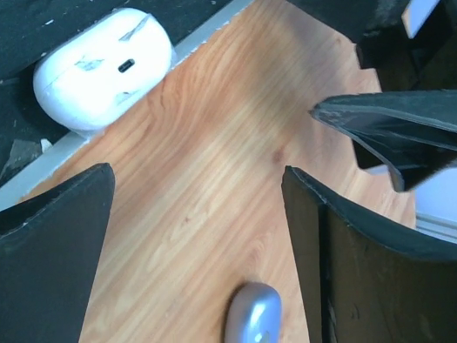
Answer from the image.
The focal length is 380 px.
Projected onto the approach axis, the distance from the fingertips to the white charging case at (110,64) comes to 3.8 cm.
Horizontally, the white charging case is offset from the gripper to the left.
